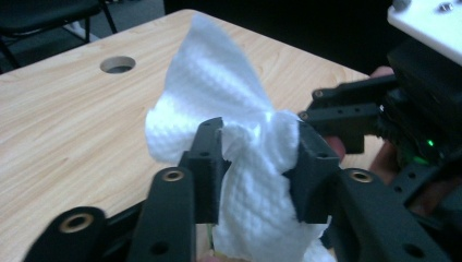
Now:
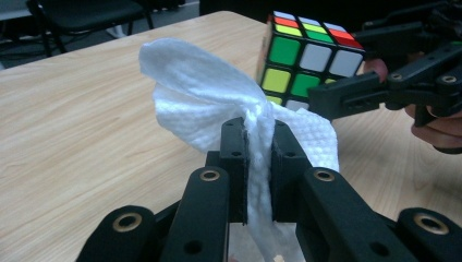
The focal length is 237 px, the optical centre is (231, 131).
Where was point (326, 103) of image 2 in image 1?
hidden
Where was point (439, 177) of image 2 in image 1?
hidden
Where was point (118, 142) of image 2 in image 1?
[67, 191]
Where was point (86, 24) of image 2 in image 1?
[34, 23]
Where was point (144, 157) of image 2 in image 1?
hidden
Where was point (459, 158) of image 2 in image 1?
hidden
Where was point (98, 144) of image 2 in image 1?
[43, 197]
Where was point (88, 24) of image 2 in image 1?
[36, 23]
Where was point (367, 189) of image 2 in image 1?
hidden
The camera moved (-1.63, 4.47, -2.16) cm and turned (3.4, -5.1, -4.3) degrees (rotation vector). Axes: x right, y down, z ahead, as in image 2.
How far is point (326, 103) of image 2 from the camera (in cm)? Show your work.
Match in image 1: hidden, so can't triangulate
Depth ≈ 14.3 cm
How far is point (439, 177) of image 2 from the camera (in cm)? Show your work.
Match in image 1: hidden, so can't triangulate
Depth ≈ 24.1 cm
